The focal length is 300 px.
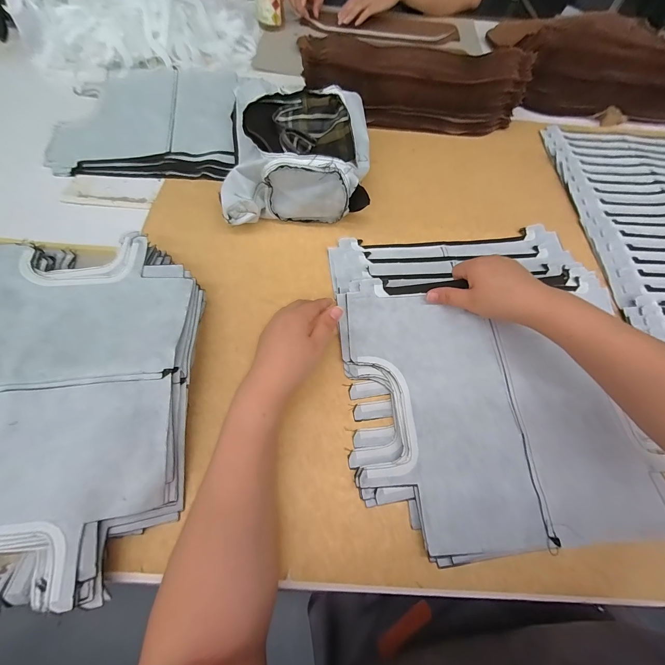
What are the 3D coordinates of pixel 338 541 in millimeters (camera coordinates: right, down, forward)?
(6, 201, 284)

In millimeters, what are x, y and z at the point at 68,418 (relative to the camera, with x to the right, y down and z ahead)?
(-245, 80, 275)

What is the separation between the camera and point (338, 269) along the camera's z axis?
427 millimetres

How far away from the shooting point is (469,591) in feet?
0.887

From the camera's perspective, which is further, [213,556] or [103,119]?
[103,119]

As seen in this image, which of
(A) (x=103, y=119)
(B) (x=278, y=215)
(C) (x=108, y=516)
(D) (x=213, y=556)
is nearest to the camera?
(D) (x=213, y=556)

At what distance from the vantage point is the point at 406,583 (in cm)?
27.2

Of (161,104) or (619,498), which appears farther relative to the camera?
(161,104)

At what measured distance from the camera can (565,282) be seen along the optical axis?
0.403 metres

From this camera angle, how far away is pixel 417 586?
0.271 meters

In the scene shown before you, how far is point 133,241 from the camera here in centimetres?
36.8

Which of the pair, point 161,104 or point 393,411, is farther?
point 161,104

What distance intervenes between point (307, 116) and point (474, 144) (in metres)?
0.346

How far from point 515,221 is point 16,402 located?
2.218 feet

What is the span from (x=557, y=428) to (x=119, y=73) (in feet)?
3.249

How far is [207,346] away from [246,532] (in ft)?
0.683

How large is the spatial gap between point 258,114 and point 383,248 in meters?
0.289

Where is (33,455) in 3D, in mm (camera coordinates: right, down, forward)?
(-269, 111, 266)

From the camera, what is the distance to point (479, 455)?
313 mm

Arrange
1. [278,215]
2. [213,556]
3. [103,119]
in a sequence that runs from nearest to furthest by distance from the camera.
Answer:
[213,556] < [278,215] < [103,119]

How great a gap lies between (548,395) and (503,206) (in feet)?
1.096

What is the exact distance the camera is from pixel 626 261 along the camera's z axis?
45.3cm

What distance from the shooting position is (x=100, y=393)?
0.913 ft
